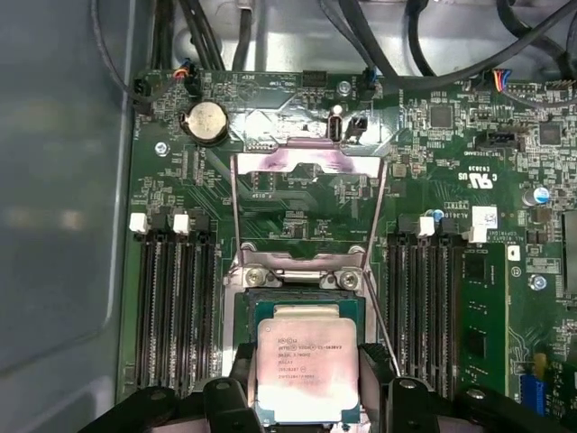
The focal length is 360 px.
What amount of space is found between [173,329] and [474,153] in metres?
0.179

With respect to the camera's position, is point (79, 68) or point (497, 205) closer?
point (79, 68)

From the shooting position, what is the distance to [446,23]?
0.206 m

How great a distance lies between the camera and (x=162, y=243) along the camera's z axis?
176mm

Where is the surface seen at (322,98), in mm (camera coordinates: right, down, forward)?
(19, -64, 189)

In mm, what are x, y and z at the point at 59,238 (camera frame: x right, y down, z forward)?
(-86, 7, 135)

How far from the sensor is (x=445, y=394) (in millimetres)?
173

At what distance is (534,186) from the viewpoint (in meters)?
0.185

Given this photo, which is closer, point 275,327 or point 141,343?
point 275,327

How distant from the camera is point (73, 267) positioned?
14.4cm

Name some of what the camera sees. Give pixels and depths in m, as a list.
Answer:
- silver-grey cpu (307,357): 0.152 m

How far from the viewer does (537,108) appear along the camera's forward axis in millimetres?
188

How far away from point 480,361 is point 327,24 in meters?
0.193

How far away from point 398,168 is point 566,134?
3.62 inches

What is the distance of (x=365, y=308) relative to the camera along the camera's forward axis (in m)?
0.175

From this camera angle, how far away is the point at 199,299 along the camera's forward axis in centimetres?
17.8

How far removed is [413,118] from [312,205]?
71 mm

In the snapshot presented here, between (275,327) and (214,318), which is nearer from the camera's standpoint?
(275,327)
